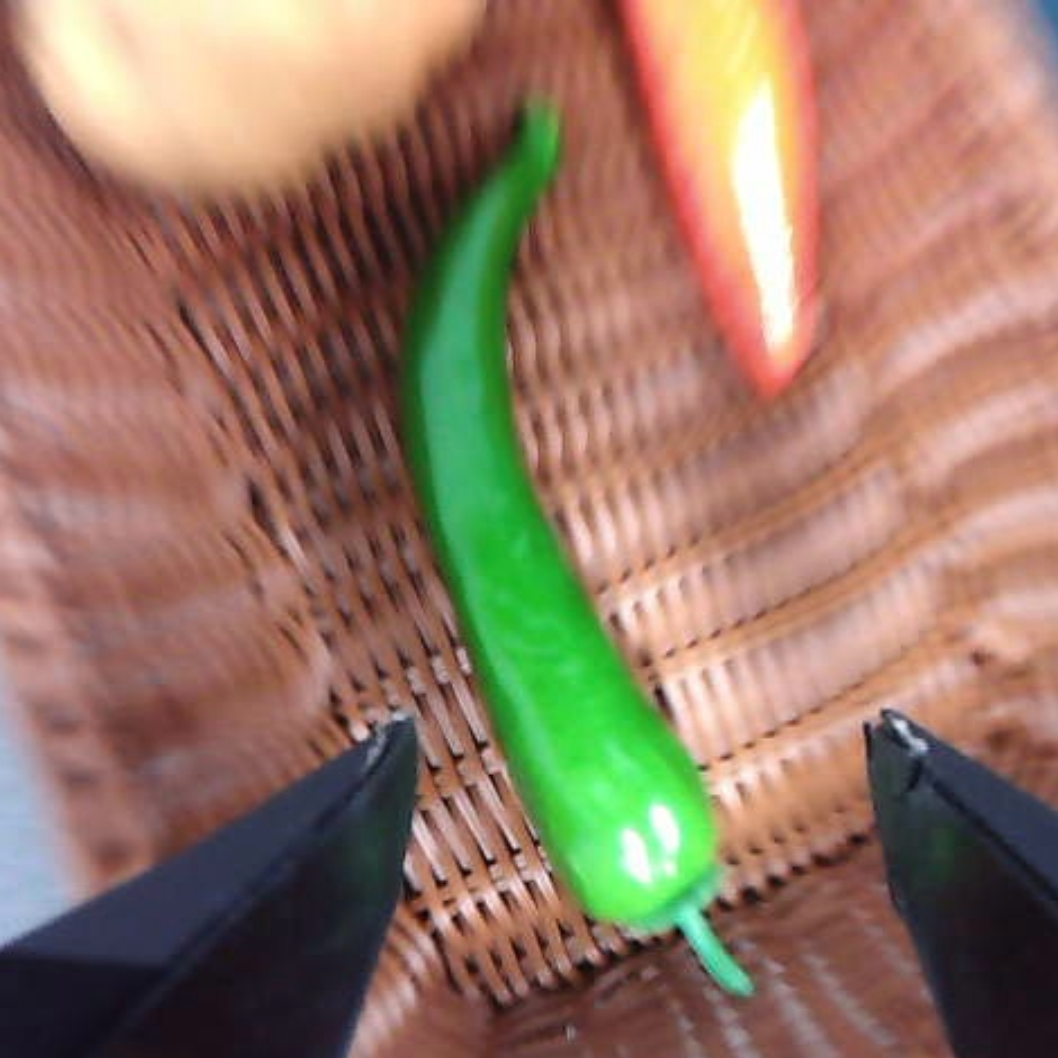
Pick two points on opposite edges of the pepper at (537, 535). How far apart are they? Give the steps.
True size ~ 14.8 cm
Endpoints: (464, 207), (624, 923)
Size in the image = sqrt((624 - 464)**2 + (923 - 207)**2) = 734 px
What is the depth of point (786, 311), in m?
0.221
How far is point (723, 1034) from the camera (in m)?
0.184
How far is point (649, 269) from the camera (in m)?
0.237
